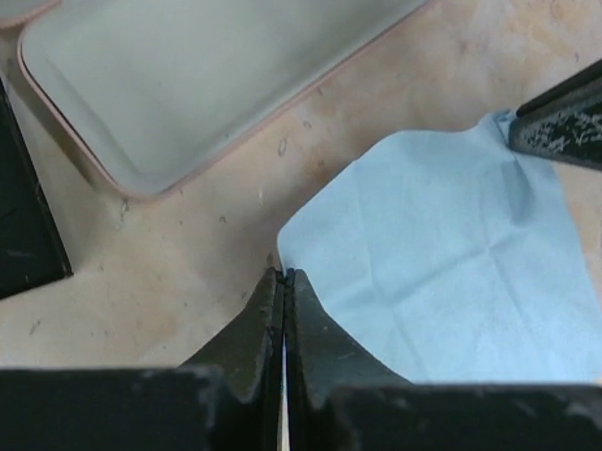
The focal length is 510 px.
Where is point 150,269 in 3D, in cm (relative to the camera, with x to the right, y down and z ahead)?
(-5.2, 1.5, 17.3)

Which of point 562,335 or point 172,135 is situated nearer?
point 172,135

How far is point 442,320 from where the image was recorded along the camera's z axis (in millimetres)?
198

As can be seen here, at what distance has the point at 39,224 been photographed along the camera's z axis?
0.14 metres

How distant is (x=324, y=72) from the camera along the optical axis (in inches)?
7.53

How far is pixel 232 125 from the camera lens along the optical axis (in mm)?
177

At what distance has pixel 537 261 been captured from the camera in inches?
8.28

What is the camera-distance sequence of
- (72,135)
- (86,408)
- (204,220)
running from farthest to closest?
(204,220) > (72,135) > (86,408)

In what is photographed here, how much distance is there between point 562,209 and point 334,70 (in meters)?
0.11

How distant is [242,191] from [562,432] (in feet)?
0.52

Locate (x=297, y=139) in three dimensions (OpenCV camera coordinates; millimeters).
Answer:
(-2, -32, 190)

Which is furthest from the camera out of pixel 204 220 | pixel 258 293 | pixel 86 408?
pixel 204 220

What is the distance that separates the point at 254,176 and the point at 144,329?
6.6 cm

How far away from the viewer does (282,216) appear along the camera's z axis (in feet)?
0.61

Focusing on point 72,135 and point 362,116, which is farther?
point 362,116

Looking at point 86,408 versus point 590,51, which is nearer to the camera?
point 86,408

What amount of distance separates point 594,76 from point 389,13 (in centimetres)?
8.6

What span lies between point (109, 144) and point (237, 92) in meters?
0.05

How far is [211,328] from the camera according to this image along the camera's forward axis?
0.580 ft

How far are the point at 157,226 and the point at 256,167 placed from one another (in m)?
0.04

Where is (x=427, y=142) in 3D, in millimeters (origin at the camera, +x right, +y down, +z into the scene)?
(44, -29, 180)

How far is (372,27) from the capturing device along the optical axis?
0.20 meters

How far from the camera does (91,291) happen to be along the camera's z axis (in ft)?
0.55
